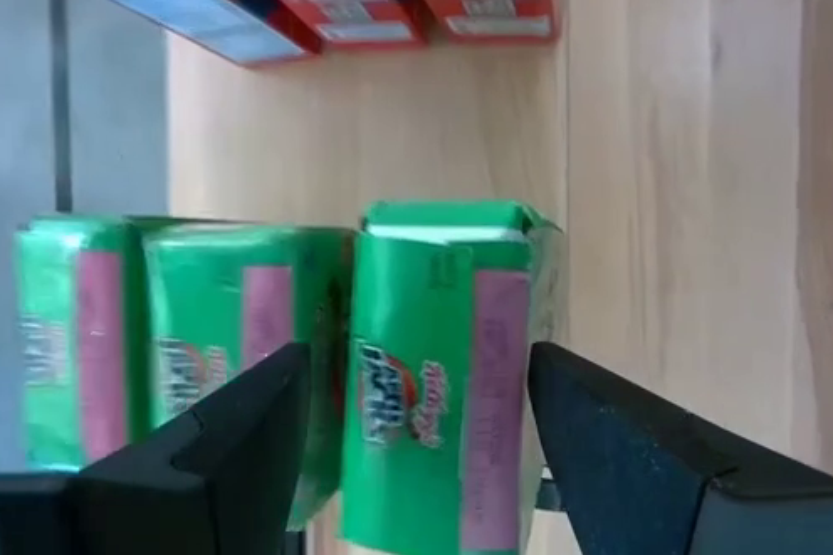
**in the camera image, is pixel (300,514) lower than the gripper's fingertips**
Yes.

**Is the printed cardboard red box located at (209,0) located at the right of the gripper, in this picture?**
no

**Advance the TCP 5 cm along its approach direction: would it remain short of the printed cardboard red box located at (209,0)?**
yes

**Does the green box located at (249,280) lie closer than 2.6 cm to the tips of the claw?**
no

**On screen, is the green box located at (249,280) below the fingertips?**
No.

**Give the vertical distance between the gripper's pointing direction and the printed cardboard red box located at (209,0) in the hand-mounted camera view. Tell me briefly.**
A correction of 8.0 cm up.

